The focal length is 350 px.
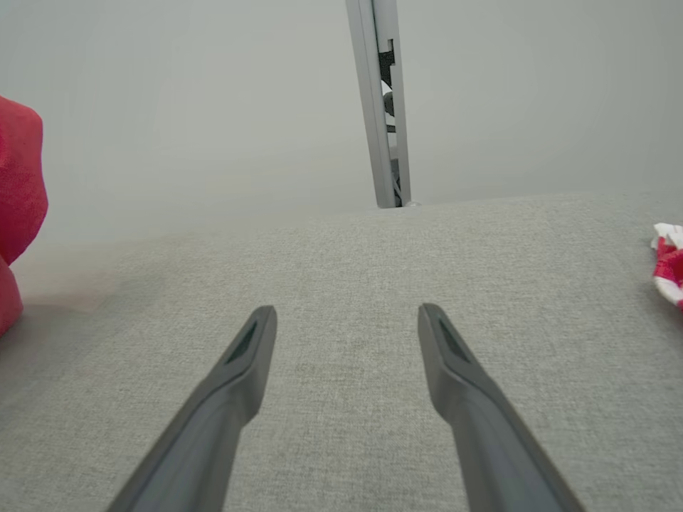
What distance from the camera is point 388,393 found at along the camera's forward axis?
177 millimetres

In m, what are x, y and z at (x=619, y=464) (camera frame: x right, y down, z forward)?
(0.110, 0.082, 0.135)

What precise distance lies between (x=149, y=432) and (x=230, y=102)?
20.29 inches

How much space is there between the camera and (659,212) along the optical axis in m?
0.28

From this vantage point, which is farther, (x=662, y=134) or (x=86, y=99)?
(x=86, y=99)

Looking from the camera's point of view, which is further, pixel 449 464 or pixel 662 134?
pixel 662 134

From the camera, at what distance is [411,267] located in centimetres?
26.3

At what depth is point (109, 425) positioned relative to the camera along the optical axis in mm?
190

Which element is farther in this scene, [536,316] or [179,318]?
[179,318]

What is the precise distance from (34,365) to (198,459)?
0.893 feet

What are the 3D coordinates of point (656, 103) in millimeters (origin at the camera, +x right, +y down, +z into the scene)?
(432, -210, 466)

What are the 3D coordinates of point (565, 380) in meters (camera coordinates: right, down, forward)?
(0.108, 0.060, 0.167)

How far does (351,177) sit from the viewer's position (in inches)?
23.98

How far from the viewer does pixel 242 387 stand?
79 mm

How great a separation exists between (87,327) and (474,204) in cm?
36.1

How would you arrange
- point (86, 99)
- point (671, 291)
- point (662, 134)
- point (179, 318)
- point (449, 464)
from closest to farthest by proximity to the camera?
point (449, 464) < point (671, 291) < point (179, 318) < point (662, 134) < point (86, 99)

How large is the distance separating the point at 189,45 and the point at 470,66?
0.41m

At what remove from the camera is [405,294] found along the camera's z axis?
0.24 m

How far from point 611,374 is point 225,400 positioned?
0.18 m

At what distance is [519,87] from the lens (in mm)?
489

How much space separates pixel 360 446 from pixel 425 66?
19.85 inches

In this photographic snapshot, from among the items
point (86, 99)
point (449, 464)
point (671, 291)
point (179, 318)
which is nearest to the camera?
point (449, 464)

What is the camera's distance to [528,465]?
0.06 meters
